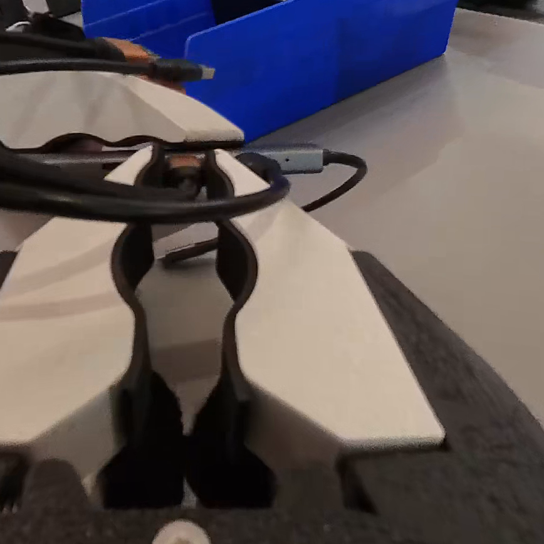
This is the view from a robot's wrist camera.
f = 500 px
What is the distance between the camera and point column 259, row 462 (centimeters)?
21.5
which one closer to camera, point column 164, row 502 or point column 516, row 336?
point column 164, row 502
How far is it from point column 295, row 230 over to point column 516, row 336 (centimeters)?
18.4
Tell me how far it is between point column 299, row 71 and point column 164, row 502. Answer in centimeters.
30.9
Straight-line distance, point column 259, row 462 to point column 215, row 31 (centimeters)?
25.3
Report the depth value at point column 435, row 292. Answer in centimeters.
27.4
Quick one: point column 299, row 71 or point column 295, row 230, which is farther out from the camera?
point column 299, row 71
